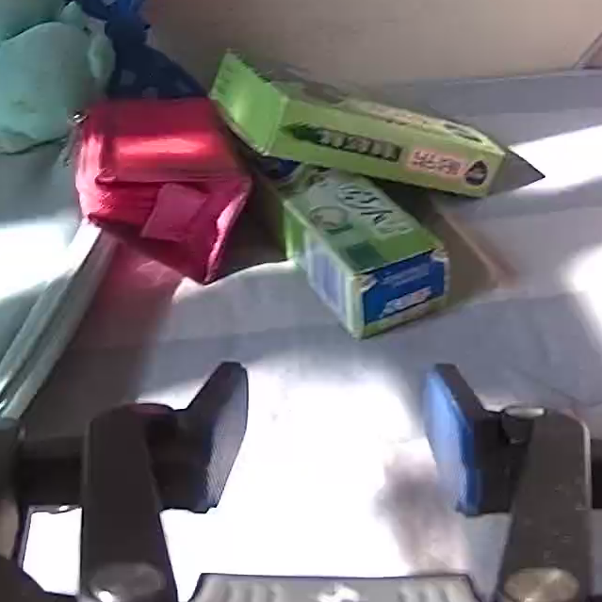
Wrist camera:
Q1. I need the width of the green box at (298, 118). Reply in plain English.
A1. Roughly 1.3 inches.

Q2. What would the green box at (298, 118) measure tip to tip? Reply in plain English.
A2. Estimated 5.8 inches.

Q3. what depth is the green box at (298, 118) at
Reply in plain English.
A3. Depth: 11.3 inches.

